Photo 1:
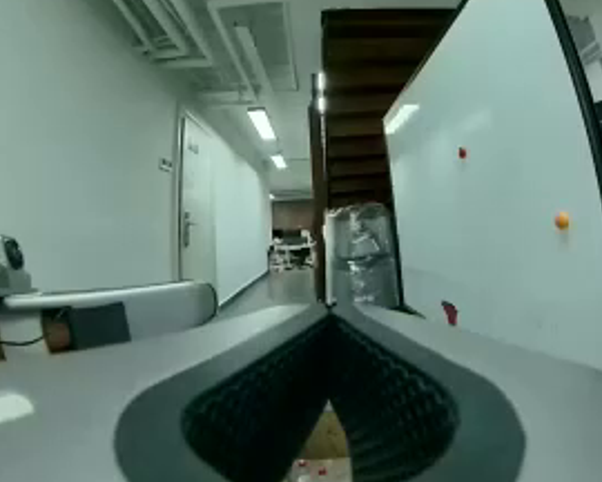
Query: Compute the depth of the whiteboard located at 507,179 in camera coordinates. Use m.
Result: 0.62 m.
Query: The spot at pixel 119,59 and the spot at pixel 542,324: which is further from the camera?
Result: The spot at pixel 119,59.
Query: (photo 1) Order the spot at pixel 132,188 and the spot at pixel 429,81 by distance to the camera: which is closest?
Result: The spot at pixel 429,81.
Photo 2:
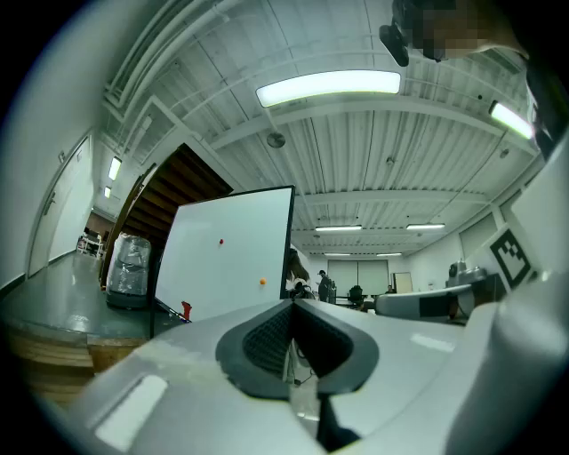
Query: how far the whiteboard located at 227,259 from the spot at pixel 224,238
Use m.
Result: 0.13 m.
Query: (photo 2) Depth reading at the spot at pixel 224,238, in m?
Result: 0.77 m.
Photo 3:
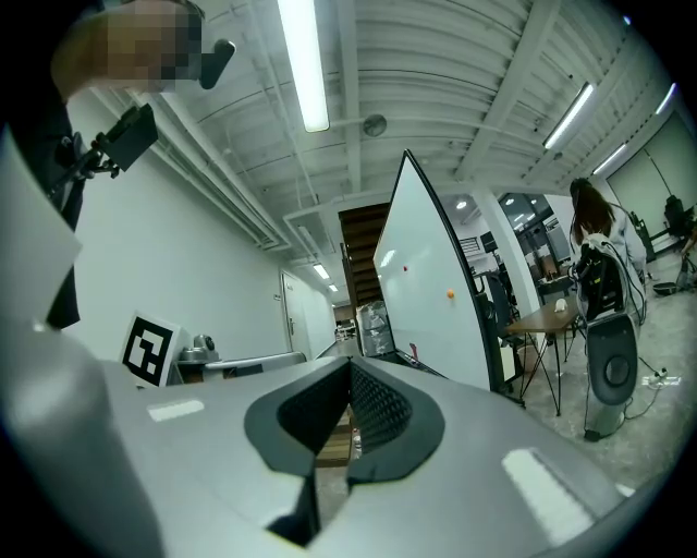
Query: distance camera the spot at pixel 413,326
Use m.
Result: 0.90 m.
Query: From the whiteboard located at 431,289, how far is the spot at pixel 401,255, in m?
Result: 0.31 m.
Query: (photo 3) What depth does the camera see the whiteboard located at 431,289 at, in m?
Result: 0.61 m.
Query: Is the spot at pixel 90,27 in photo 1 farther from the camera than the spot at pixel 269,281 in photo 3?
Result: No.
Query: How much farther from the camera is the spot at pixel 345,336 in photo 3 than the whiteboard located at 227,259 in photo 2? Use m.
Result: 4.75 m.
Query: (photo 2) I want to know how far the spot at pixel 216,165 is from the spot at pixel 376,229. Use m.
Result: 4.45 m.
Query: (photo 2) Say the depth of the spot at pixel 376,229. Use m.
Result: 3.74 m.
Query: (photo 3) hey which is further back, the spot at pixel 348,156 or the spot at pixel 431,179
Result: The spot at pixel 431,179.
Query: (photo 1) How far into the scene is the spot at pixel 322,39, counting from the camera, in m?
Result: 2.19 m.
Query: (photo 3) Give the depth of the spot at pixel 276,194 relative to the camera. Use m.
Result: 1.88 m.
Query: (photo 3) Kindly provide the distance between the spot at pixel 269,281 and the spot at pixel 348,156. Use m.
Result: 2.19 m.
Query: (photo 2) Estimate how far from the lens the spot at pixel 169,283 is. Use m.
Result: 0.79 m.
